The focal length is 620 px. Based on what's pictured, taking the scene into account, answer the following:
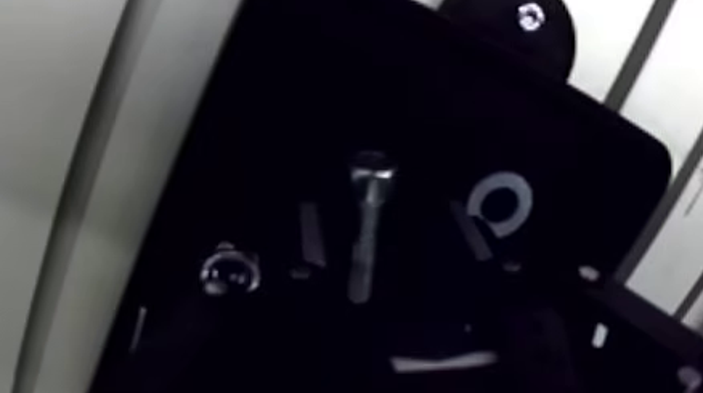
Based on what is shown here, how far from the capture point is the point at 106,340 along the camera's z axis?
7.68 inches

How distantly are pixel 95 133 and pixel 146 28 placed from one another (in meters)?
0.04

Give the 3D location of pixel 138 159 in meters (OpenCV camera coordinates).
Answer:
(-0.064, -0.011, 0.177)

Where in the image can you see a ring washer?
[501, 201]

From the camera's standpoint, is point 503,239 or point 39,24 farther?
point 503,239

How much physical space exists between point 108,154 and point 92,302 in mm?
56

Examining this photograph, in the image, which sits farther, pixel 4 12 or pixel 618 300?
pixel 4 12

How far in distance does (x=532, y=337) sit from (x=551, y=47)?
9.7 cm

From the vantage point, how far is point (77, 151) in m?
0.18

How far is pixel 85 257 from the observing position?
0.19 meters

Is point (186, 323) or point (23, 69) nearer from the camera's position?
point (186, 323)

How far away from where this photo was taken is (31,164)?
0.17m

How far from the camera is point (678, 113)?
0.663 feet

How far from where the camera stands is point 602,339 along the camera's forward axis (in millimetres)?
137

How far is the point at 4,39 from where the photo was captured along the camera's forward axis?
0.15m

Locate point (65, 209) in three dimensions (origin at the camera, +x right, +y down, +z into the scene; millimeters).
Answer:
(-93, 5, 186)

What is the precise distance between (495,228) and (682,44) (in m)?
0.10

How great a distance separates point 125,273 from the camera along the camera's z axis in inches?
7.62
